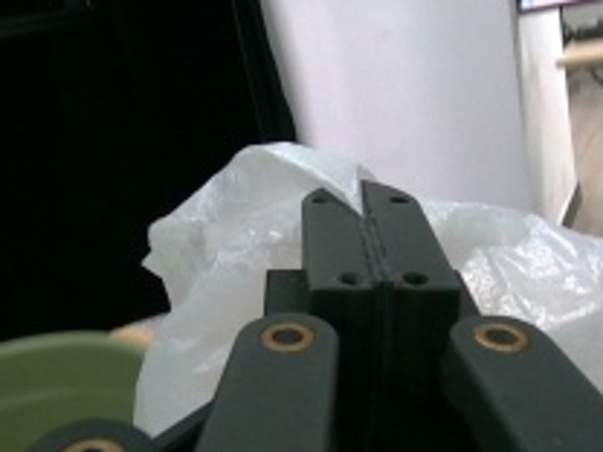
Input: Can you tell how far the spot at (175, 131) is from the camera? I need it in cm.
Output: That's 163 centimeters.
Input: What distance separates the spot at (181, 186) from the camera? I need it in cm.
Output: That's 169 centimeters.
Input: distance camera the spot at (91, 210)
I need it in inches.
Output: Its depth is about 59 inches.
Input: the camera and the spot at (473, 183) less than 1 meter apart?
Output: No.
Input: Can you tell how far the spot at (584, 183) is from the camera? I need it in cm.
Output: About 249 centimeters from the camera.
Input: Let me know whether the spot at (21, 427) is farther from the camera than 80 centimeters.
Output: No.
